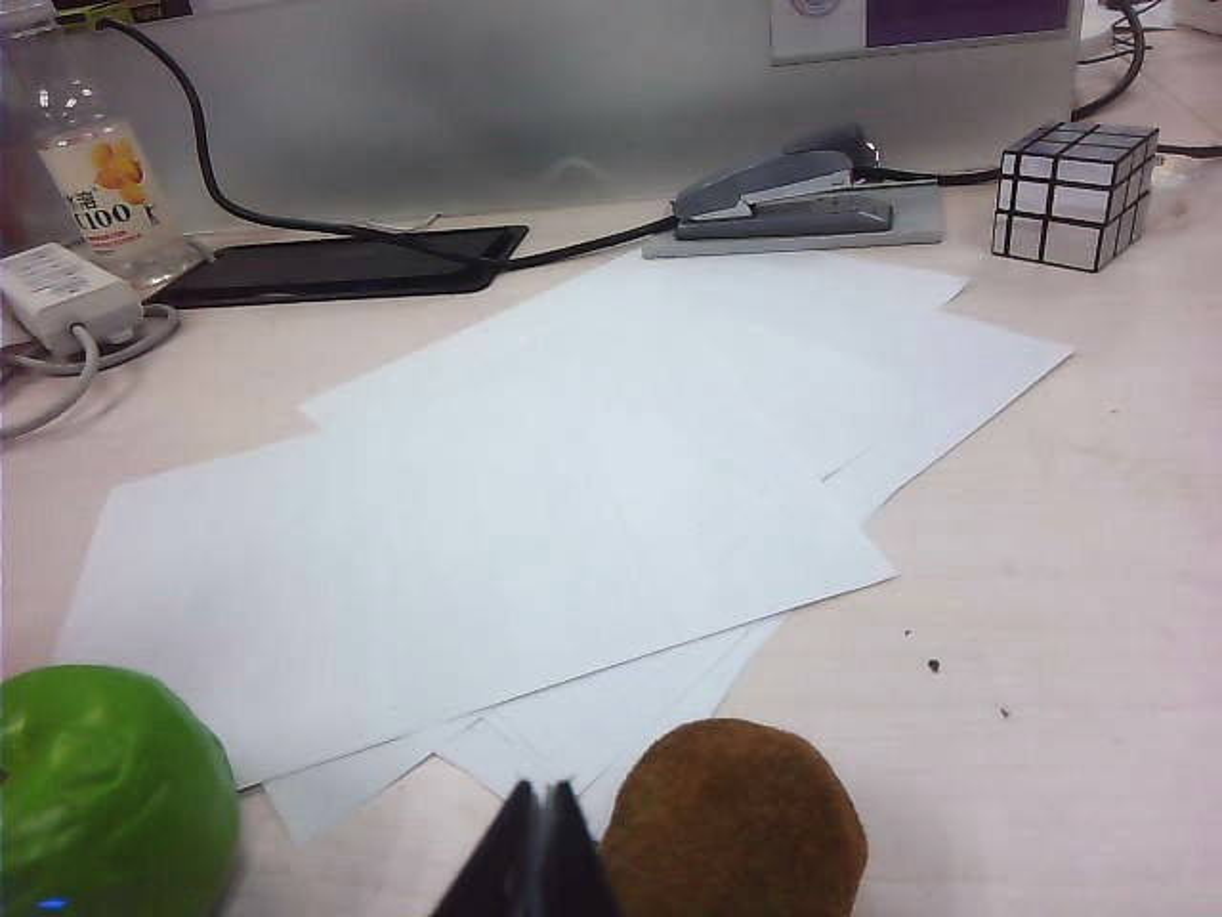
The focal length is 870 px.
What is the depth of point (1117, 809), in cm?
21.8
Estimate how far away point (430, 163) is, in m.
0.685
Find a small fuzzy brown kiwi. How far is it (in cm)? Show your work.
Location: (736, 822)
Edges: (613, 817), (856, 817)
Size in the image = 856 - 613 = 243 px
Real size: about 5.1 cm
Distance from the camera = focal length * real size / size in the image = 870 * 5.1 / 243 = 18.3 cm
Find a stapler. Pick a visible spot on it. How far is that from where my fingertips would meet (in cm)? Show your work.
Where the fingertips would meet: at (540, 793), depth: about 9.6 cm
Stapler: at (799, 195), depth: about 53.8 cm
Ahead = object depth - fingertip depth = 53.8 - 9.6 = 44.2 cm
Right of the fingertips: about 11.8 cm
Down from the fingertips: about -19.8 cm
Total distance = sqrt(ahead^2 + right^2 + down^2) = sqrt(44.2^2 + 11.8^2 + (-19.8)^2) = 49.8 cm
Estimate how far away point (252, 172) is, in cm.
71.3
